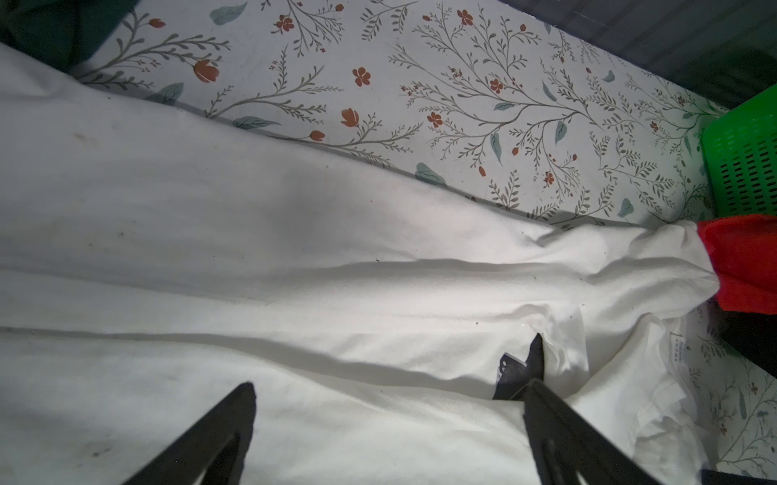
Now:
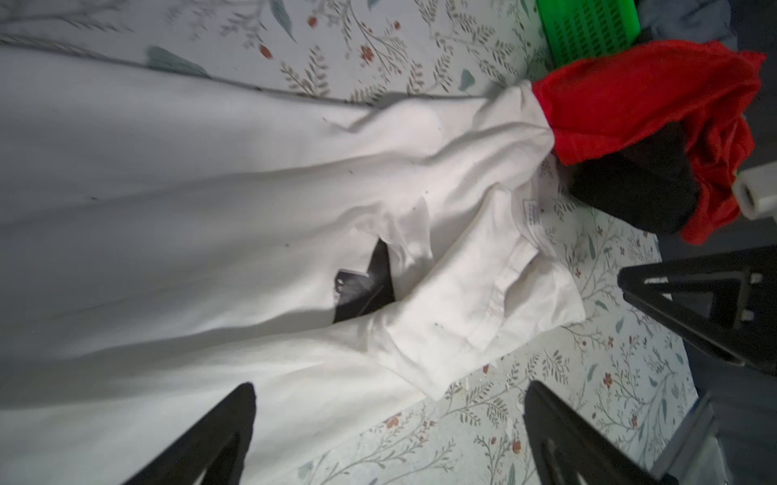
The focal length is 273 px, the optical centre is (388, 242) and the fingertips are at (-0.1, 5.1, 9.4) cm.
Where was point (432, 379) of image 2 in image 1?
out of view
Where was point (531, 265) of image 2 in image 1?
[675, 406]
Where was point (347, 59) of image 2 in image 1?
[534, 181]
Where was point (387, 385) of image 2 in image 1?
[527, 474]
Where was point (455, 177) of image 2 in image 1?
[611, 297]
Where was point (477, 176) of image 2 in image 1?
[634, 302]
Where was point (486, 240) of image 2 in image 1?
[637, 368]
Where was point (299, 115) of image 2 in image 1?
[506, 227]
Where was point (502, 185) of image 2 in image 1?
[654, 316]
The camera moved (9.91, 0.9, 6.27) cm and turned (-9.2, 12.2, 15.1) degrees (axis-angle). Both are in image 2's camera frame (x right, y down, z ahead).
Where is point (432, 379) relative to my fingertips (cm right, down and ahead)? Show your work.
In image 1: out of view, so can't triangulate
Depth: about 20.5 cm
Right of the camera: about 3.3 cm
Down from the camera: about 9.6 cm
Offset = (right, down, depth) - fingertips = (3.3, 9.6, 20.5) - (-0.1, 5.1, 9.4) = (3.4, 4.5, 11.1) cm
If I closed now, would that point be between the fingertips? no
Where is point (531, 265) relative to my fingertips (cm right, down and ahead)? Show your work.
In image 1: (675, 406)
Lens distortion: small
With the camera's turn undone = (675, 406) rotated by (9.2, -12.2, -15.1) degrees = (583, 275)
Disparity in x = 583 - 531 = 52 px
Pixels from centre = 583 - 388 = 195 px
Depth = (focal length * move right - pixels from centre * move ahead) / disparity = (273 * 9.91 - 195 * 6.27) / 52 = (2705.43 - 1222.65) / 52 = 1482.78 / 52 = 28.5 cm
Right of the camera: about 15.0 cm
Down from the camera: about 2.2 cm
Offset = (right, down, depth) - fingertips = (15.0, 2.2, 28.5) - (-0.1, 5.1, 9.4) = (15.1, -2.9, 19.1) cm
If I closed now, would that point be between the fingertips? no
